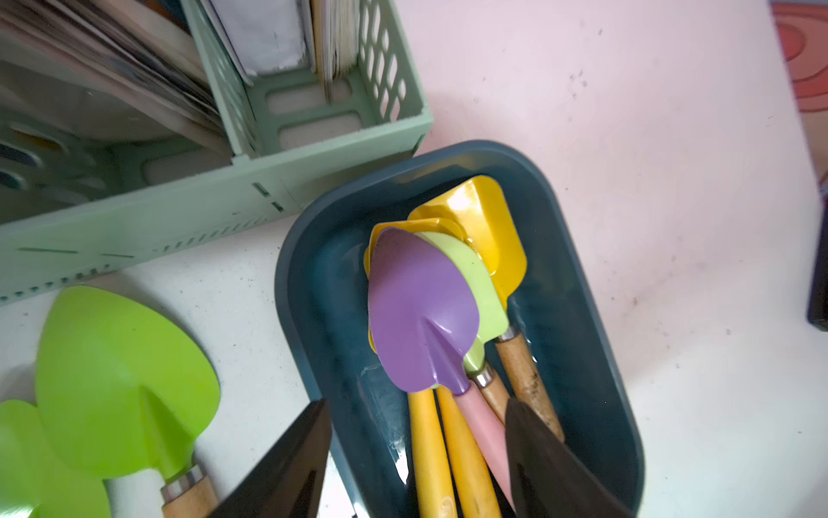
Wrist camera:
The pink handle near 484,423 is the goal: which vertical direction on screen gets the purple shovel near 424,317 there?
down
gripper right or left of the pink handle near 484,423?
left
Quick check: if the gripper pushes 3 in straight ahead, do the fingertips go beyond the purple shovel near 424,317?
yes
